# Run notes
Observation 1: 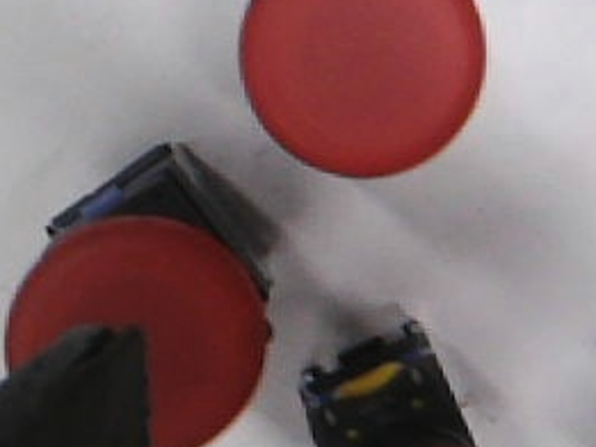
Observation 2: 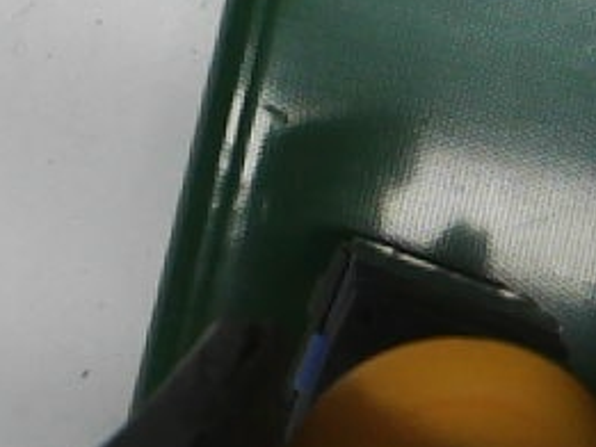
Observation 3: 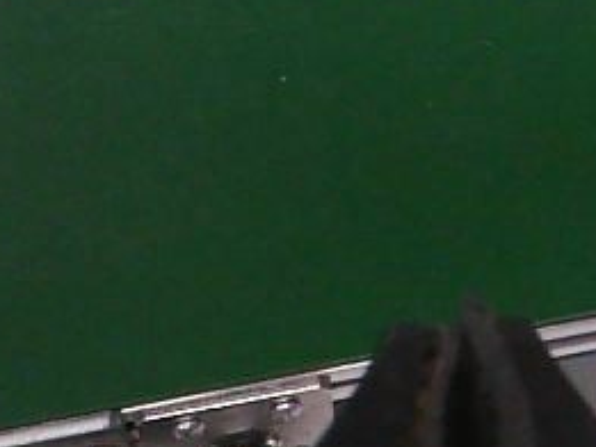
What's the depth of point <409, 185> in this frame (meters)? 0.32 metres
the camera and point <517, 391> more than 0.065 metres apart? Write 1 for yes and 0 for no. 1
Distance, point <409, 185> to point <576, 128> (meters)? 0.05 metres
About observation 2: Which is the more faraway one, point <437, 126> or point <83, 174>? point <83, 174>
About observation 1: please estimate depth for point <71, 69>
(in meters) 0.24 metres
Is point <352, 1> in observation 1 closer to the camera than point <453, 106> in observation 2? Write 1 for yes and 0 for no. 1
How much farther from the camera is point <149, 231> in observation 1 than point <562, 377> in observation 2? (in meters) 0.06 metres
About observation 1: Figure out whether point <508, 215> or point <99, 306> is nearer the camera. point <99, 306>
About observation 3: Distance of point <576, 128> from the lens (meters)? 0.32 metres
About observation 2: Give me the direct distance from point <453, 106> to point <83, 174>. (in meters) 0.11 metres
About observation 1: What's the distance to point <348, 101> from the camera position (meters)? 0.17 metres
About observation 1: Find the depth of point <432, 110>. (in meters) 0.17 metres
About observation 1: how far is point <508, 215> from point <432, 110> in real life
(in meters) 0.09 metres
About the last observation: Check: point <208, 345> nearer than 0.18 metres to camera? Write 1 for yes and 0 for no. 0
